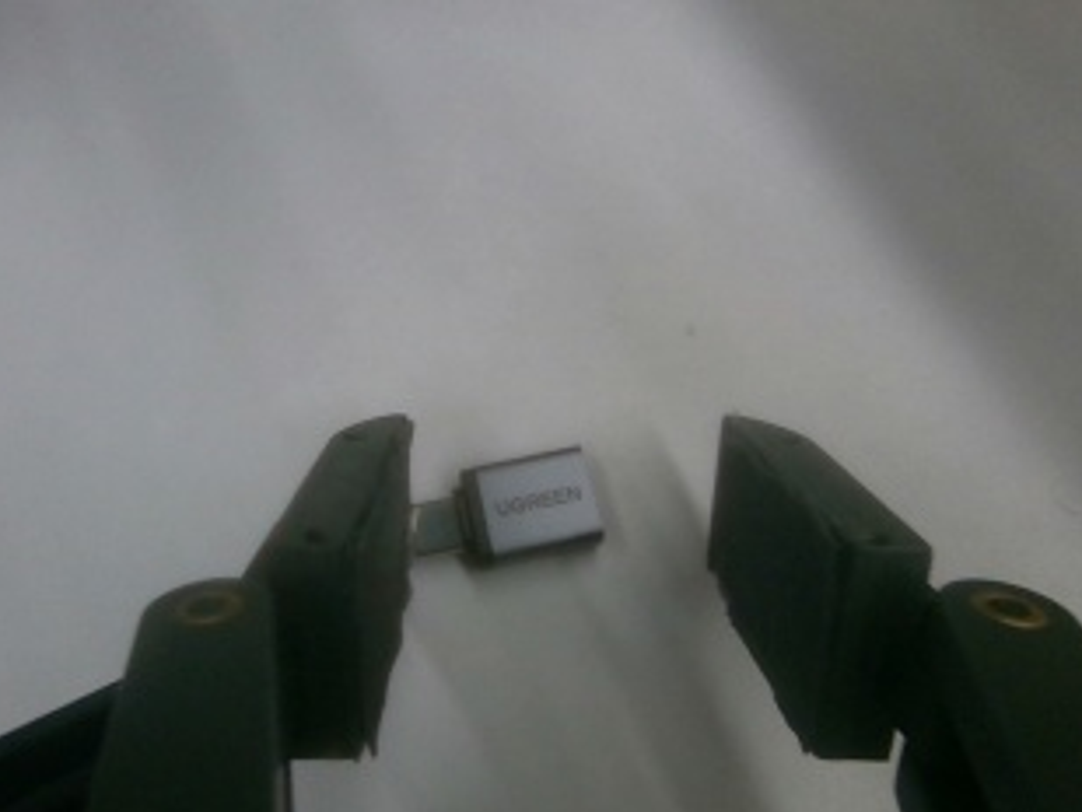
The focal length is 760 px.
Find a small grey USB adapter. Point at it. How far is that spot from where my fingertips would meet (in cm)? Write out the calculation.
Where the fingertips would meet: at (556, 464), depth ≈ 11.2 cm
Small grey USB adapter: at (519, 509), depth ≈ 11.2 cm
Forward = object depth - fingertip depth = 11.2 - 11.2 = 0.0 cm
Right of the fingertips ≈ -0.5 cm
Down from the fingertips ≈ 0.7 cm
Straight-line distance = sqrt(forward^2 + right^2 + down^2) = sqrt(0.0^2 + (-0.5)^2 + 0.7^2) = 0.9 cm
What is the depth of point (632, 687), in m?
0.11
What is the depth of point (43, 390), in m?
0.12
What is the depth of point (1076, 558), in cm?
11.6
